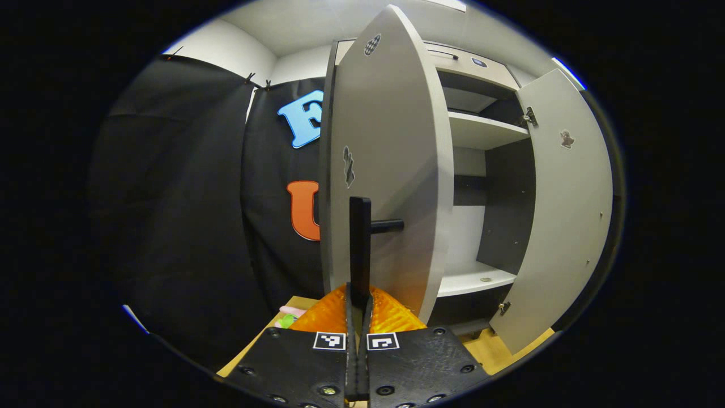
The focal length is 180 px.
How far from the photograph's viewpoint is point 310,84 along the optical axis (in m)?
0.363

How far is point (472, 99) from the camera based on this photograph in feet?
0.636

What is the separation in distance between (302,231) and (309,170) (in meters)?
0.156

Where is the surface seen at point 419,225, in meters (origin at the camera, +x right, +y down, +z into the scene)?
(0.034, 0.012, 0.100)

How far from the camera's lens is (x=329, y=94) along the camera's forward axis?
0.142 m

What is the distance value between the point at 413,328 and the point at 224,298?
0.455 metres

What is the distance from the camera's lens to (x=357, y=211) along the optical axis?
10.1cm

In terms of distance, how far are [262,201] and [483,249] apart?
1.587 ft

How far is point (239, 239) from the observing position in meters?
0.356

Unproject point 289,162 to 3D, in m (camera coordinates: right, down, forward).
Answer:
(-0.165, -0.116, 0.384)

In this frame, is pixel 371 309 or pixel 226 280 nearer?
pixel 371 309

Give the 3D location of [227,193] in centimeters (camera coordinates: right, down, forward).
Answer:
(-30.3, -3.4, 33.0)

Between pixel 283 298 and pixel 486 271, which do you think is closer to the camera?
pixel 486 271

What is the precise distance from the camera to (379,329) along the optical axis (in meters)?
0.071

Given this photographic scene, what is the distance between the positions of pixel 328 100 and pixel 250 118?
0.379 meters

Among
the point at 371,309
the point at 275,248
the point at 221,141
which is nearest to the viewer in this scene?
the point at 371,309

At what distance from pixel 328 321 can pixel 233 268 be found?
0.395 metres

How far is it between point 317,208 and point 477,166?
333 millimetres

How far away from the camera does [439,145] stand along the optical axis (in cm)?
8.6

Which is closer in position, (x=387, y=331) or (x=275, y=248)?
(x=387, y=331)

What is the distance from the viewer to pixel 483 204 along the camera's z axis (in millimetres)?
265

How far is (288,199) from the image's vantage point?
391 millimetres

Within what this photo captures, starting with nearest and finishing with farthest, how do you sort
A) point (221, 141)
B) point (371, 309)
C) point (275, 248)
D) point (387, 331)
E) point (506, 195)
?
point (387, 331)
point (371, 309)
point (506, 195)
point (221, 141)
point (275, 248)
